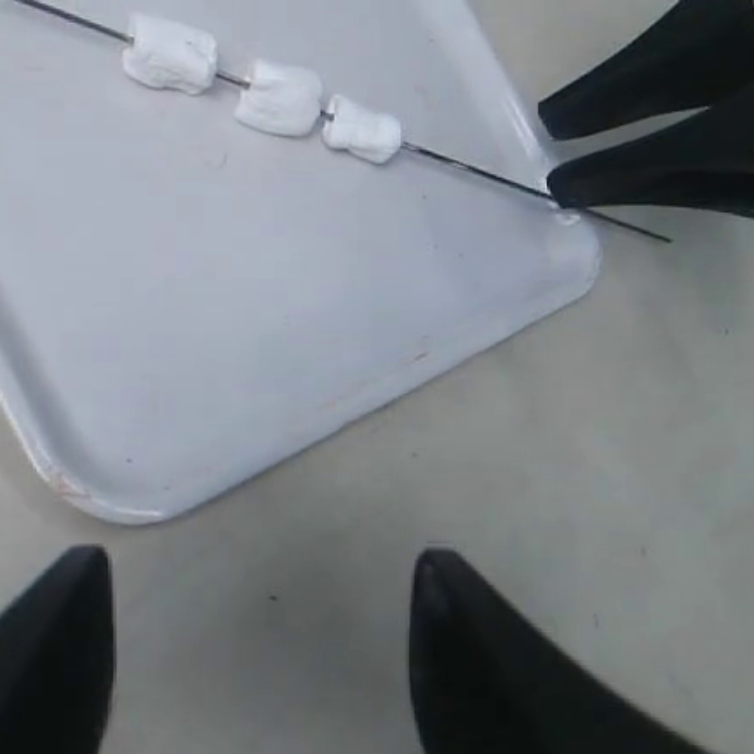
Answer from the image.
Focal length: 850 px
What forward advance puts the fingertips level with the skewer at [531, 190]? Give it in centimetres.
25.9
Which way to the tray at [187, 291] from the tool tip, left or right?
left
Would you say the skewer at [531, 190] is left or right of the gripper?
right
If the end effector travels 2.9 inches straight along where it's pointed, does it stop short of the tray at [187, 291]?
yes
